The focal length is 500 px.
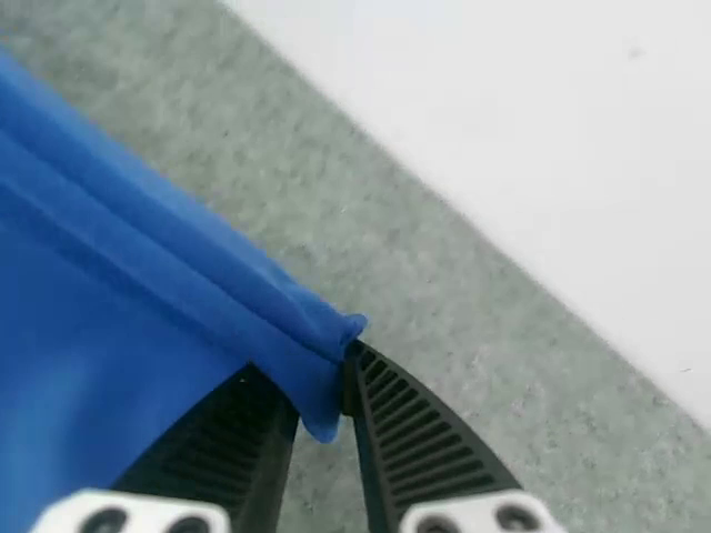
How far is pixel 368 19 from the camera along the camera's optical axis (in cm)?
26.8

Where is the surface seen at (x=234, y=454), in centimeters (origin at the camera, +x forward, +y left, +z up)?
(9.2, 2.4, -3.4)

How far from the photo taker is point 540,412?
30.3 cm

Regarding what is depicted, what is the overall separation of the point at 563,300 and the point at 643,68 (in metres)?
0.165

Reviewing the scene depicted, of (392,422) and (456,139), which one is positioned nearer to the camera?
(392,422)

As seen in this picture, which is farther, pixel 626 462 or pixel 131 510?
pixel 626 462

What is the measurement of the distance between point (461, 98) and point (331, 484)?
0.212 meters

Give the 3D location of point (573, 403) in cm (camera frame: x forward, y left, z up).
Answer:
(32.4, -13.3, -8.8)

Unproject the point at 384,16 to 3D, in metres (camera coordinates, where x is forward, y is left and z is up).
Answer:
(0.265, -0.009, 0.132)

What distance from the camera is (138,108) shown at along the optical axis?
0.741 feet

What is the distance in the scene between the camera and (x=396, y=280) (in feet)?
0.905

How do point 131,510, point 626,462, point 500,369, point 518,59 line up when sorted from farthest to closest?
point 626,462
point 500,369
point 518,59
point 131,510

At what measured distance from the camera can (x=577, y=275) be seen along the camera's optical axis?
347mm

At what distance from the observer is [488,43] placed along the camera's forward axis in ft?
0.848

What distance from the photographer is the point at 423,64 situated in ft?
0.907

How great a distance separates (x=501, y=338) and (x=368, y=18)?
7.80 inches

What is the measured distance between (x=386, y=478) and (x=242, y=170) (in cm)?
19.0

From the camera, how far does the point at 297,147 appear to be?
26.9cm

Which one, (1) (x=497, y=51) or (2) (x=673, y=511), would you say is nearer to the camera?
(1) (x=497, y=51)

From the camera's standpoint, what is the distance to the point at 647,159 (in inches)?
10.86

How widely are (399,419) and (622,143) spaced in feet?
0.782

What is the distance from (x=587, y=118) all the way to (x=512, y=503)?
245 mm

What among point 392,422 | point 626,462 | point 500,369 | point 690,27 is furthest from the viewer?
point 626,462
